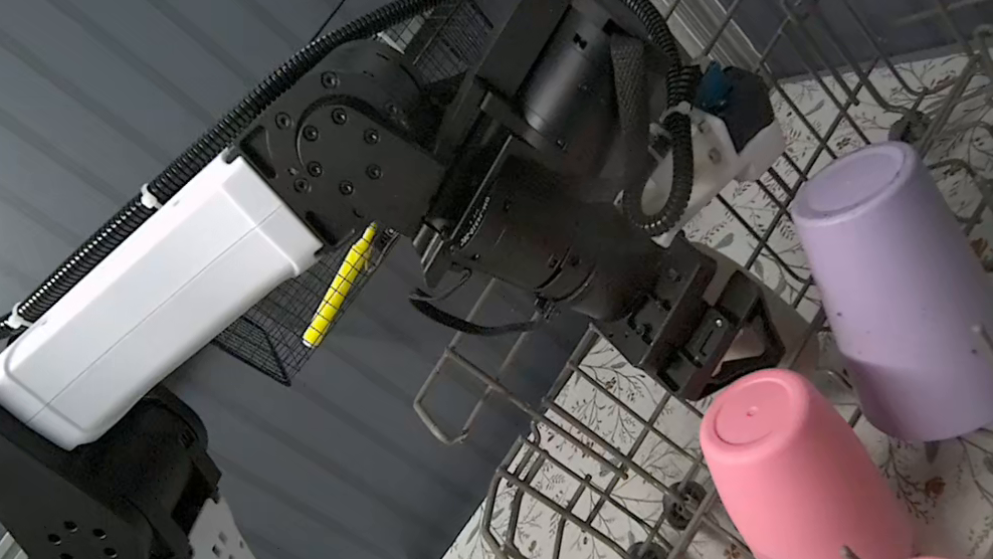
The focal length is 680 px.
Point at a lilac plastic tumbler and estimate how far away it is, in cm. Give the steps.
Position in the image: (915, 315)
Edges: (822, 171), (978, 428)
Span in the image = √((978 − 822)² + (428 − 171)²) = 301 px
True span ≈ 14.1 cm
Depth = focal length × true span ÷ span in the image = 680 × 14.1 ÷ 301 = 31.9 cm
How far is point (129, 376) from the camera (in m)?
0.330
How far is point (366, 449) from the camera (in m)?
0.815
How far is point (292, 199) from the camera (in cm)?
28.5
